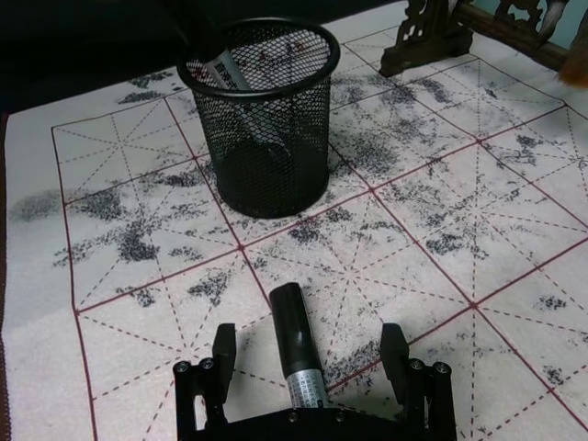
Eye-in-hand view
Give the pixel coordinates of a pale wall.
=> No pale wall in this image
Which is nearer in depth, point (21, 393) or point (582, 271)?
=> Point (21, 393)
